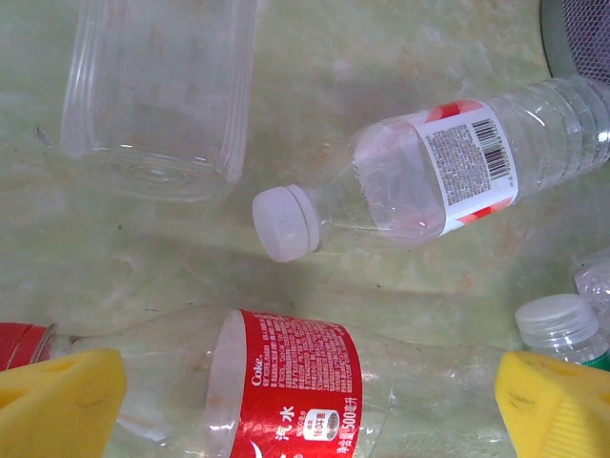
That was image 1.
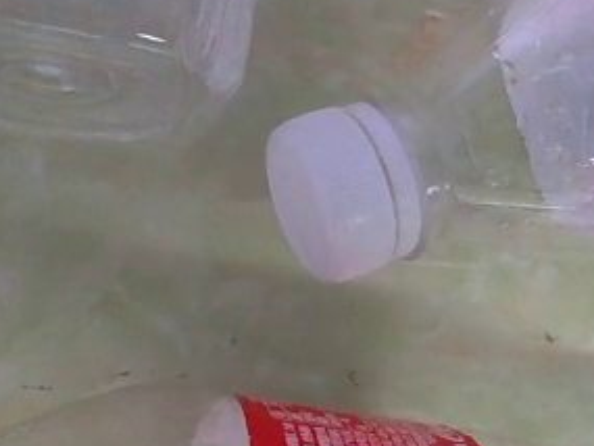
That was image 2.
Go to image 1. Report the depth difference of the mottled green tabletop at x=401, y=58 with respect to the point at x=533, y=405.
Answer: by 16.0 centimeters
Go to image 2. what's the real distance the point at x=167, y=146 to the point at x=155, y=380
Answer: approx 4.9 centimeters
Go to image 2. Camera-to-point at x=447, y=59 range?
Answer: The point at x=447, y=59 sits about 17.7 centimeters away.
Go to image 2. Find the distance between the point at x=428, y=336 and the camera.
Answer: It's about 19.1 centimeters away.
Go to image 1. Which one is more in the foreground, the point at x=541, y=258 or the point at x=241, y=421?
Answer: The point at x=241, y=421 is closer to the camera.
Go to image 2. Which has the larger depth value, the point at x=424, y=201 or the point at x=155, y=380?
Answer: Farther: the point at x=155, y=380
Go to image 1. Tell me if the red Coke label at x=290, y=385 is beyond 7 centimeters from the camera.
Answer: Yes
